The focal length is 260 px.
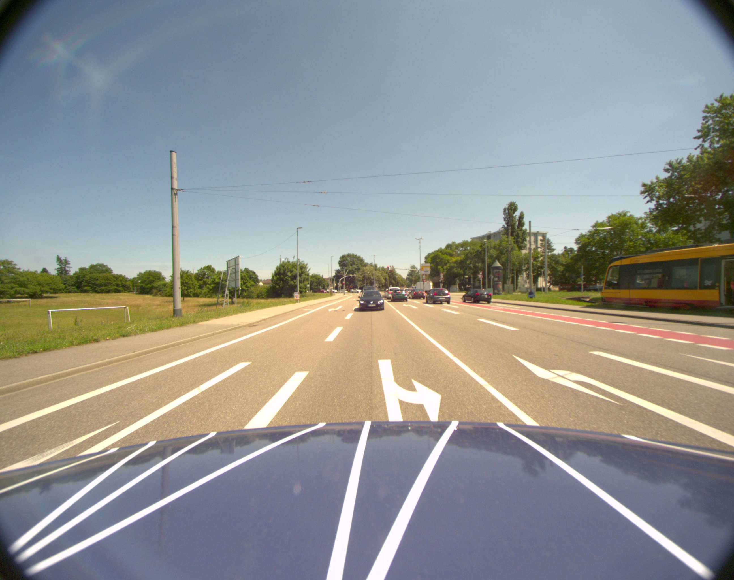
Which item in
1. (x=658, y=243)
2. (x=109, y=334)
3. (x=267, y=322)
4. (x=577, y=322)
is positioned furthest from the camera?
(x=658, y=243)

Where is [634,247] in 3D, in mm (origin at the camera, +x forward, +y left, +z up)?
(57961, -59859, 10082)

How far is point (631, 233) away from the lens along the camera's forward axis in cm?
5825

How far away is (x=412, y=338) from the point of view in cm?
857

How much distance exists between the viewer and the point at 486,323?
10.8m

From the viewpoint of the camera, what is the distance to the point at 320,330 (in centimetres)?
1096

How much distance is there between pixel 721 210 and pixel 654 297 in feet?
66.4

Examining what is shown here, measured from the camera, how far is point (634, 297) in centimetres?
1561

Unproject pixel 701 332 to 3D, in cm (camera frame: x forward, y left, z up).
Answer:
(908, -1173, -138)

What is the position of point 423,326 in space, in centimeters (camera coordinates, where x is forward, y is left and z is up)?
(1084, -231, -142)

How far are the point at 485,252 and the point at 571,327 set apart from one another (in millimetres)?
76841

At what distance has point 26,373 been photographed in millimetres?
5563

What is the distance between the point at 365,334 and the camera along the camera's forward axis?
9692 millimetres

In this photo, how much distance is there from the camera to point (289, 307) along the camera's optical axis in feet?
75.8

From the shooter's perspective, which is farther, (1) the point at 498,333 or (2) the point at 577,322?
(2) the point at 577,322

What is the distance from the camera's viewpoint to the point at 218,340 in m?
9.47

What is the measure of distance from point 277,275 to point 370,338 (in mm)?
65980

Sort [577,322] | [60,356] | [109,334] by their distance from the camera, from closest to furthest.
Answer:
[60,356], [109,334], [577,322]

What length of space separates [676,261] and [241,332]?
73.2 ft

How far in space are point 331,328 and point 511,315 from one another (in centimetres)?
1019

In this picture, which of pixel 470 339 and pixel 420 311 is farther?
pixel 420 311

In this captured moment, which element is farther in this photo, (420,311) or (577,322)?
(420,311)

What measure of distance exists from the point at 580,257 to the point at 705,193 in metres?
58.2
